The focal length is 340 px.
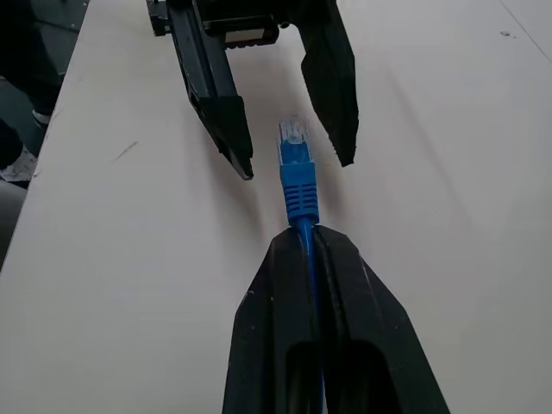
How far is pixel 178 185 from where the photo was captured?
182 mm

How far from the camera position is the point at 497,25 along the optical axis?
1.003 feet

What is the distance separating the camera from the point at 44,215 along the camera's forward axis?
0.552 ft

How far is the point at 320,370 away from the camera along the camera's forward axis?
0.07 meters

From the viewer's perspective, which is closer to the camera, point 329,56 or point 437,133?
point 329,56

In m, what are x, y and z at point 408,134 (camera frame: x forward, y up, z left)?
(0.222, 0.047, -0.089)

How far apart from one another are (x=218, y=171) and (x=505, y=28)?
0.30 meters

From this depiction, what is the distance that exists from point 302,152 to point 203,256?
80 mm

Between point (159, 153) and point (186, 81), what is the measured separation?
0.07 m

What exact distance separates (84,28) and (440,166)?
262 mm

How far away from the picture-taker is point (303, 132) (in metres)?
0.12

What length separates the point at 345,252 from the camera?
77 millimetres

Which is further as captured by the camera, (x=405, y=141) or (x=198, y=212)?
(x=405, y=141)

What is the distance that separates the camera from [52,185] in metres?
0.18

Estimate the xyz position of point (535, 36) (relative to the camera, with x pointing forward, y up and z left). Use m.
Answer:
(0.304, 0.153, -0.237)

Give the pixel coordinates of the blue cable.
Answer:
(297, 185)

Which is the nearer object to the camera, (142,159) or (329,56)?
(329,56)

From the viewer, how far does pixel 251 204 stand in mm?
181
